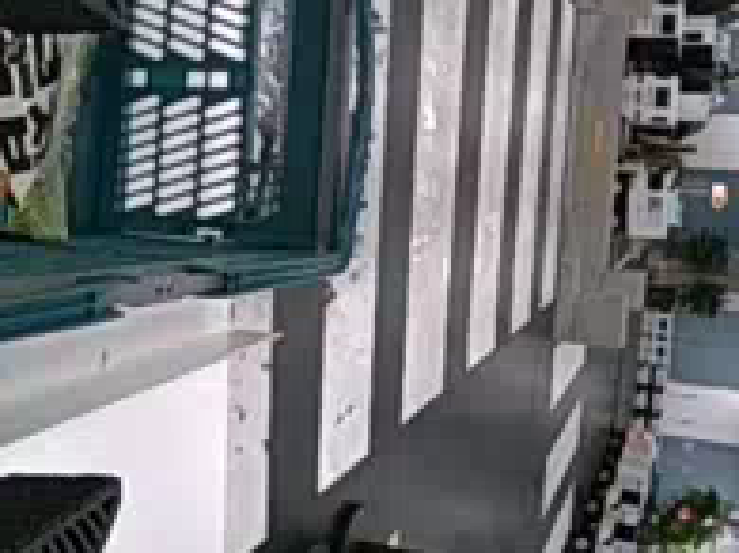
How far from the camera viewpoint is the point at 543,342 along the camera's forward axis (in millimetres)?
6293

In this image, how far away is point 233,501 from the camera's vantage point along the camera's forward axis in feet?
7.147

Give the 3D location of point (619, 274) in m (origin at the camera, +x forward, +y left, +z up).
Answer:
(8.086, -2.504, 0.019)

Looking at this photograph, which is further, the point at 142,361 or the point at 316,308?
the point at 316,308

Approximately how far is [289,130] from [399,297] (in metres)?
2.751

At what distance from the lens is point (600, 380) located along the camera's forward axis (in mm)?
10329

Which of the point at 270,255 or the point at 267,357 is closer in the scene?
the point at 270,255

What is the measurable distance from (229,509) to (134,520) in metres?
1.681

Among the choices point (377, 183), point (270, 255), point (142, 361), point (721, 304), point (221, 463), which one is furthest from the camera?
point (721, 304)

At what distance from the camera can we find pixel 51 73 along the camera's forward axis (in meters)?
0.391

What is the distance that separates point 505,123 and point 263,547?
2.823 metres

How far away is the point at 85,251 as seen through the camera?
1.203 ft

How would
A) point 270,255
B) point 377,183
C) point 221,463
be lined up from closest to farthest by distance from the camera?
point 270,255 < point 221,463 < point 377,183

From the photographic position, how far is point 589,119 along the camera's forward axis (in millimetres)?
6817

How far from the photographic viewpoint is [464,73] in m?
3.616

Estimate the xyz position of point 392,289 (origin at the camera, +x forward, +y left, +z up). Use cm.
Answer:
(307.7, -8.8, -4.8)

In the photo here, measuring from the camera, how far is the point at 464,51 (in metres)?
3.574

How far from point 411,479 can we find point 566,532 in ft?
19.580

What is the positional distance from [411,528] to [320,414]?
1274 mm

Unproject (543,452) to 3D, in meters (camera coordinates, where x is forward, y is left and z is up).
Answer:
(6.847, -1.464, -1.477)

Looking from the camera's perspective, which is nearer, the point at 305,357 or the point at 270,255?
the point at 270,255

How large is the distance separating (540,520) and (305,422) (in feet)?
16.295

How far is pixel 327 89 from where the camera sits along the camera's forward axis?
0.423 m
